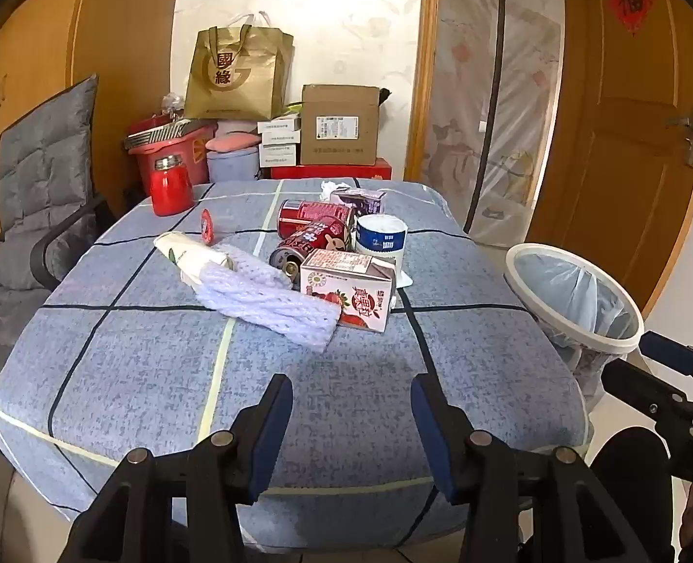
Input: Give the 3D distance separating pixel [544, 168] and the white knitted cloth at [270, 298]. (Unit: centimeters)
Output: approximately 168.7cm
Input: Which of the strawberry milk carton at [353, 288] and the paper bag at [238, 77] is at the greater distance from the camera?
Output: the paper bag
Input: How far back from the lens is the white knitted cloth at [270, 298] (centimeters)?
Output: approximately 21.6cm
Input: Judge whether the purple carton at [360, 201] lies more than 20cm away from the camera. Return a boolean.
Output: true
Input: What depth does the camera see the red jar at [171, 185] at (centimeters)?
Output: approximately 44.3cm
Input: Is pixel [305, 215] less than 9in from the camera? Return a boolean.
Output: false
